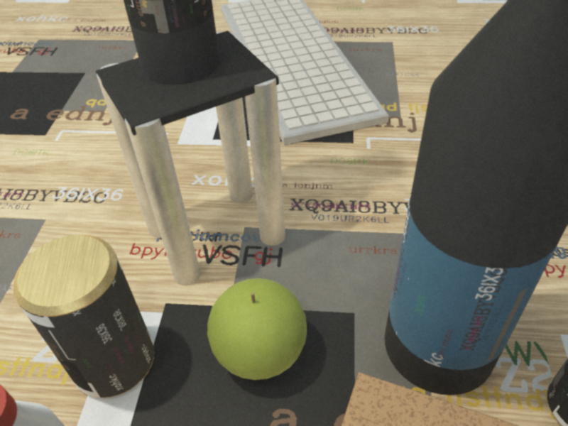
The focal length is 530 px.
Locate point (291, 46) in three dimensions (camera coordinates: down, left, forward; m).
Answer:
(-0.232, -0.010, 0.738)

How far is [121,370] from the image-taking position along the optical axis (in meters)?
0.387

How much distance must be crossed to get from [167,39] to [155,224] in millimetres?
202

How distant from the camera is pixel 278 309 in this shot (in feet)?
1.248

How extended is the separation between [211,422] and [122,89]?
0.253 m

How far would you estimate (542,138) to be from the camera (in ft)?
0.754

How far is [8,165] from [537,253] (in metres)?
0.563

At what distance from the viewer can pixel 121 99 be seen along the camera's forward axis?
1.229 ft

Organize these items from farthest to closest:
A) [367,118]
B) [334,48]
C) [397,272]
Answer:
[334,48], [367,118], [397,272]

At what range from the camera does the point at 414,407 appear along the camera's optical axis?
0.333 meters

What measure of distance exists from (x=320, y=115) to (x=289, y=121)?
1.50 inches

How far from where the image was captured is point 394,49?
2.475 feet

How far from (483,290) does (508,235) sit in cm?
4.8

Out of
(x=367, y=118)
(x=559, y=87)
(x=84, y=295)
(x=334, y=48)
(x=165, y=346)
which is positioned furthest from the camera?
(x=334, y=48)

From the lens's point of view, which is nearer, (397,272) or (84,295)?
(84,295)

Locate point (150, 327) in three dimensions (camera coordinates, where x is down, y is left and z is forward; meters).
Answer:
(0.098, 0.114, 0.451)

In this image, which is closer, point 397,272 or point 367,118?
point 397,272

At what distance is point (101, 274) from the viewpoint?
338 mm

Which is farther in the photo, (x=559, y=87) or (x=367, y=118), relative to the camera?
(x=367, y=118)

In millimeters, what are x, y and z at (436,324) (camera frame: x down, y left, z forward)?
(72, -98, 342)

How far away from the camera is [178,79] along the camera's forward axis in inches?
15.02

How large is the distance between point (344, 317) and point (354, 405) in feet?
0.391

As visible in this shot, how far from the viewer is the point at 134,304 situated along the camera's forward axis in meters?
0.383
